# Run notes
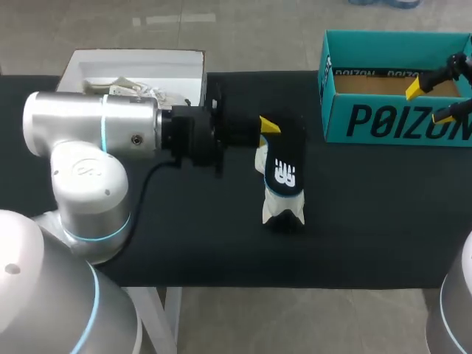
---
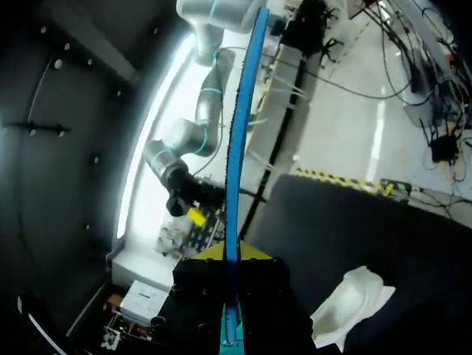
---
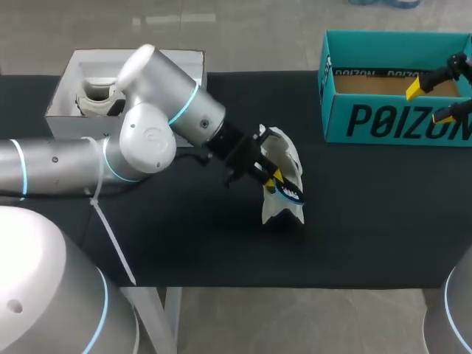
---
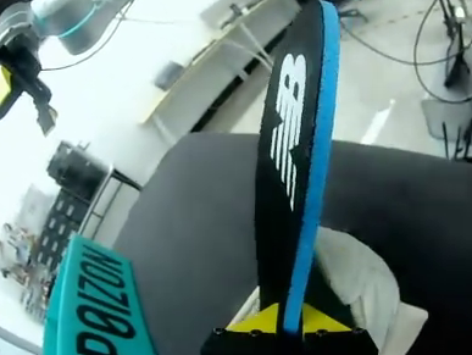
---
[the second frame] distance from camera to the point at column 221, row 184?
301 cm.
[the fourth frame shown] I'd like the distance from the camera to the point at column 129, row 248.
62 cm.
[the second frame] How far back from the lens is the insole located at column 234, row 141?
8 cm.
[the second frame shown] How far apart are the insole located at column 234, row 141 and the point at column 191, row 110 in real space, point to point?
322 cm.
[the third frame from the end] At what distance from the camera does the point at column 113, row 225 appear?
277 cm.
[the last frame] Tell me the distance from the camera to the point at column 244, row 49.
281 cm.
